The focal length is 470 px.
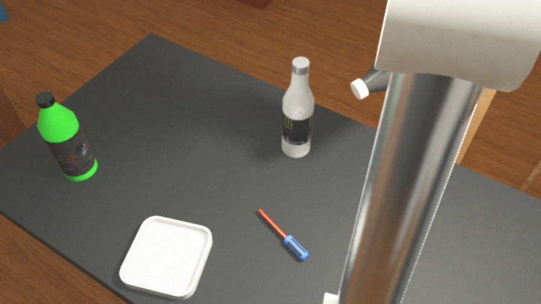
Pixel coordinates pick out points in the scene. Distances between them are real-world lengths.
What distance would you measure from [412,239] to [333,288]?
0.40 meters

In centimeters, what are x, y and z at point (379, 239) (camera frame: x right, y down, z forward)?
(10.2, 8.2, 43.8)

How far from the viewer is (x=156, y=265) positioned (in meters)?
0.83

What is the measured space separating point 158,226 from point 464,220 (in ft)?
1.88

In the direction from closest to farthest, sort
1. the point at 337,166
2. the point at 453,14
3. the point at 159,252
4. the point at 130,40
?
the point at 453,14 < the point at 159,252 < the point at 337,166 < the point at 130,40

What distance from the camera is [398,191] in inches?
15.73

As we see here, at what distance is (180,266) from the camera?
0.83 m

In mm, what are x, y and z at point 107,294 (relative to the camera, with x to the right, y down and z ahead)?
(-589, 515, 1697)

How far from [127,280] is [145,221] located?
0.11 m

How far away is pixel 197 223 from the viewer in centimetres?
88.5

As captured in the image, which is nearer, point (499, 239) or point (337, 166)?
point (499, 239)

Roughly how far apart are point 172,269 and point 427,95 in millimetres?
611

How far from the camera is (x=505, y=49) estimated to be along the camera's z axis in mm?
300

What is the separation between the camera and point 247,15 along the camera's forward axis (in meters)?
2.77

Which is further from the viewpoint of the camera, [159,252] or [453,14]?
[159,252]

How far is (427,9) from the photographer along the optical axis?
0.989 feet

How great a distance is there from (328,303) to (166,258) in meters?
0.36

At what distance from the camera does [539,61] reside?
250.1cm

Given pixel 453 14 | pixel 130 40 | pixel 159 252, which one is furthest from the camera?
pixel 130 40

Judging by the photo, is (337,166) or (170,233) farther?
(337,166)

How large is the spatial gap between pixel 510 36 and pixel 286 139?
669mm

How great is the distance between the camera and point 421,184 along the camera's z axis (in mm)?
390

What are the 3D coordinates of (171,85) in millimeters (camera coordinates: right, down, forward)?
(-236, -158, 1123)
